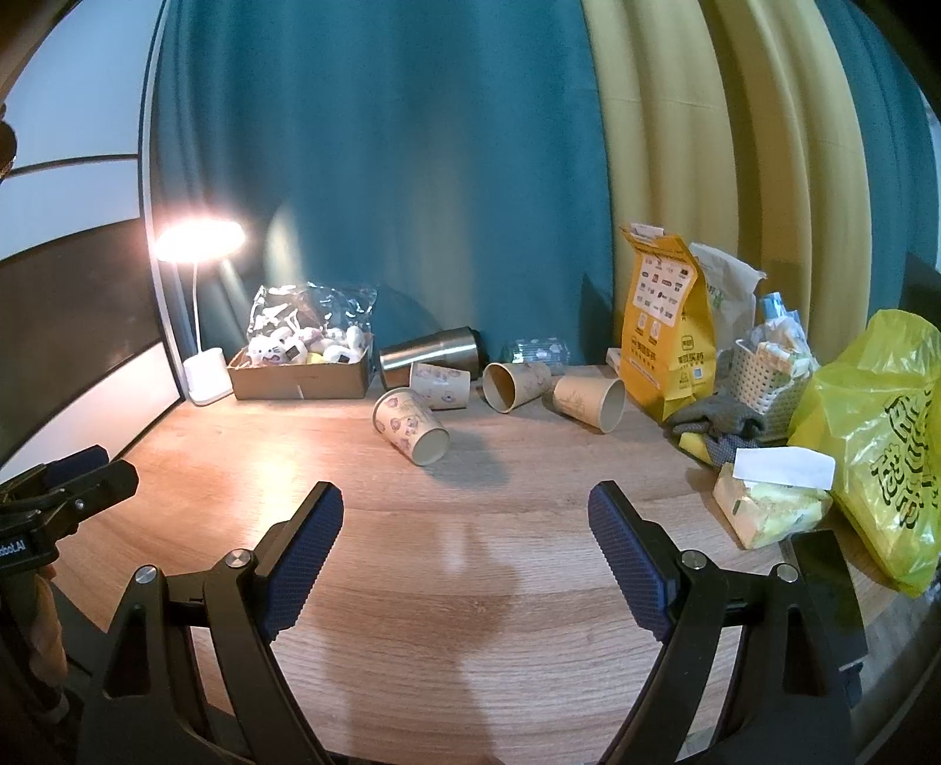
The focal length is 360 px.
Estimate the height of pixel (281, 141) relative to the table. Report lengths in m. 0.44m.
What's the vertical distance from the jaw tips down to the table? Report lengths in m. 0.17m.
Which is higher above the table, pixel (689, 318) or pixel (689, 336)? Pixel (689, 318).
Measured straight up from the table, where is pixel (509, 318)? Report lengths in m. 0.09m.
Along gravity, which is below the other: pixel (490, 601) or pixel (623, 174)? Pixel (490, 601).
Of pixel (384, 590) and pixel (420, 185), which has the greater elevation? Pixel (420, 185).
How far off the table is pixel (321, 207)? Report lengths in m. 0.30m.
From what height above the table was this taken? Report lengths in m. 0.26m.
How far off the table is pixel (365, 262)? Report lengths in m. 0.20m.
